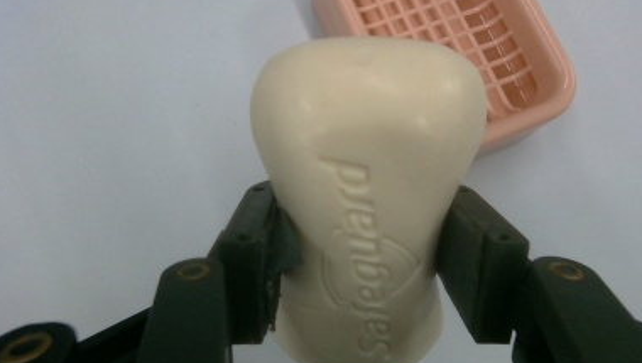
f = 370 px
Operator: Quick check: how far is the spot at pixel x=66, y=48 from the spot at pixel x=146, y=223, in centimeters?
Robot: 10.0
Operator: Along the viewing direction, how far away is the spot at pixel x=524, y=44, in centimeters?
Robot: 16.7
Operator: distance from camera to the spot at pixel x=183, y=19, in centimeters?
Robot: 19.1
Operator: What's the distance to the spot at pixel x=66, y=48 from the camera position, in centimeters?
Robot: 18.5
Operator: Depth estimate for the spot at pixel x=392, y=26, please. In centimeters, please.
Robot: 17.0
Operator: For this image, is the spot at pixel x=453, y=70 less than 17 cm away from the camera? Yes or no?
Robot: yes
